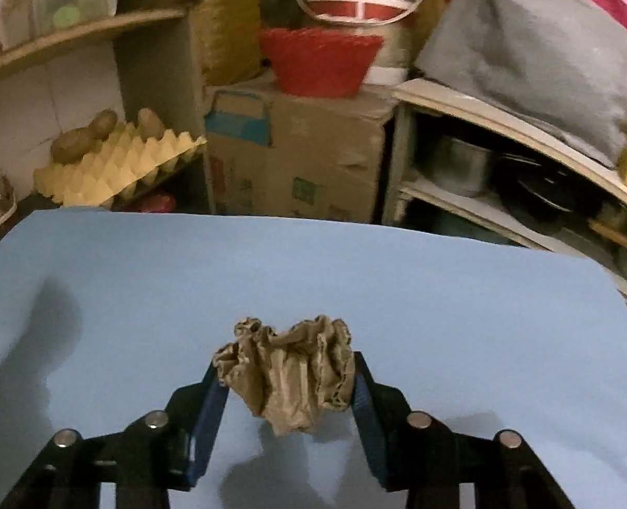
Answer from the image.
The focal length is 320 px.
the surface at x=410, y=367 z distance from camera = 18.0 cm
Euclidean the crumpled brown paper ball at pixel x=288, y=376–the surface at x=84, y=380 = 14.9 cm
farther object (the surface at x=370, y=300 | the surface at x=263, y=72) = the surface at x=263, y=72
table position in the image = x=467, y=309
